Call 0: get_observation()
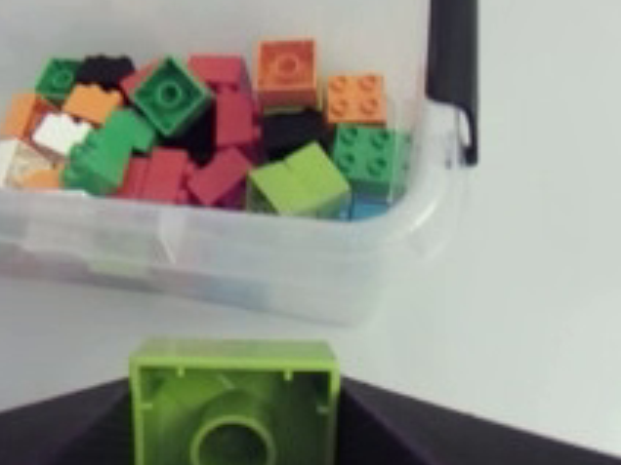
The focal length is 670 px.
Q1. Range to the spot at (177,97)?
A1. About 0.343 m.

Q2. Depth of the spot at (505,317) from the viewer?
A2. About 0.320 m.

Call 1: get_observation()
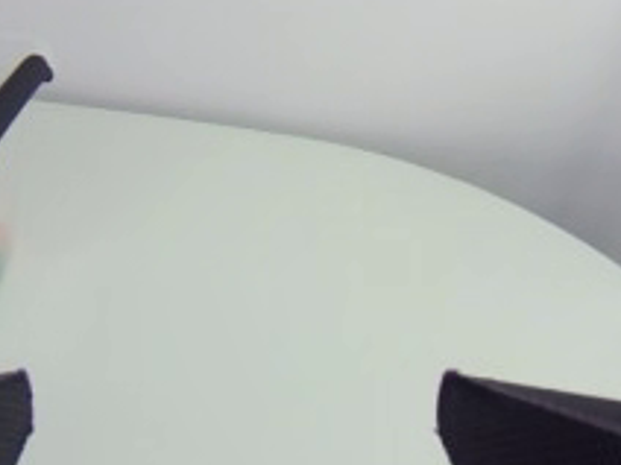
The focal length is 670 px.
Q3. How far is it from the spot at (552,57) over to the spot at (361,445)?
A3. About 0.547 m.

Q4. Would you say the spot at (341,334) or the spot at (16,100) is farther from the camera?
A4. The spot at (341,334).

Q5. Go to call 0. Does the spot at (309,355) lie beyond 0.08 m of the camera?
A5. Yes.

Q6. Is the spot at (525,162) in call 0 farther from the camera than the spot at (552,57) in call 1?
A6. No.

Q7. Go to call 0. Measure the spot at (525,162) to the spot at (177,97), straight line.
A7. About 0.191 m.

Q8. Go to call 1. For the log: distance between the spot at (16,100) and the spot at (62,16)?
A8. About 0.371 m.

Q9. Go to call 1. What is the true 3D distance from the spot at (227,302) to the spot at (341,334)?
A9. About 0.095 m.

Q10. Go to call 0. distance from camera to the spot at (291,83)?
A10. About 0.338 m.

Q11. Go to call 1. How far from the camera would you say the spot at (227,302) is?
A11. About 0.527 m.

